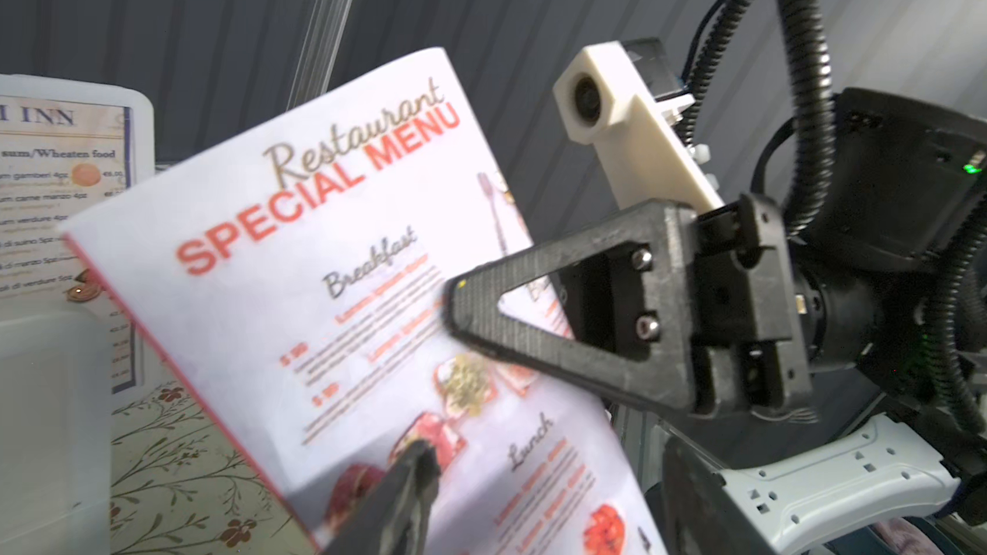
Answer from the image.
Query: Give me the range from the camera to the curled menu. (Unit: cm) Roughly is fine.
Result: 9 centimetres.
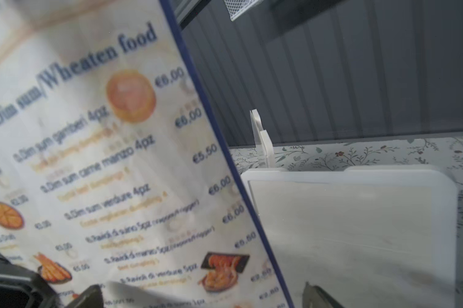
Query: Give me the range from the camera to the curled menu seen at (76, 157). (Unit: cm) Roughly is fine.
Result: 7 centimetres.
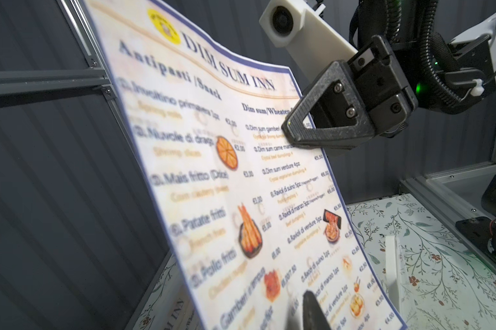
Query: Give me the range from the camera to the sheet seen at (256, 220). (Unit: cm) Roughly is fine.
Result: 10 centimetres.
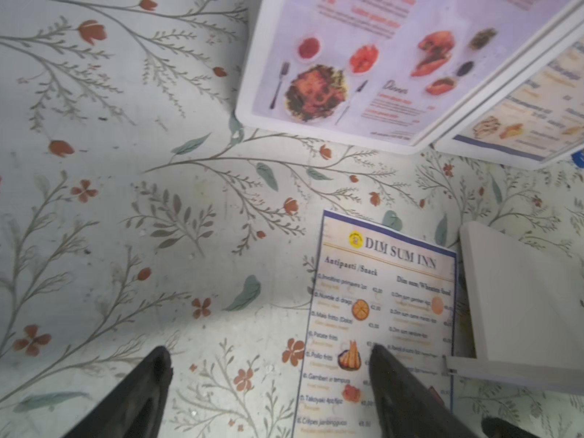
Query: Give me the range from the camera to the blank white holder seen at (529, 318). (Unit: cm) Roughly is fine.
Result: 24 centimetres.
